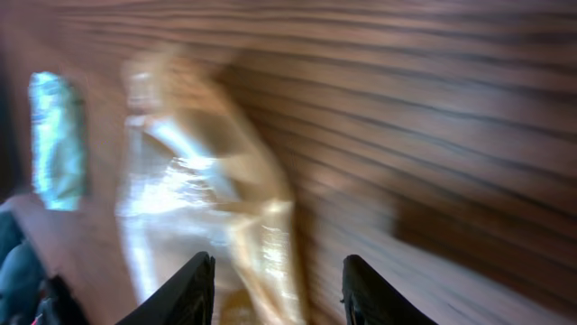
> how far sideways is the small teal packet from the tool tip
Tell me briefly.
Estimate: 8.4 inches left.
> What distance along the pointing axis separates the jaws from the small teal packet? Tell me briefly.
6.7 inches forward.
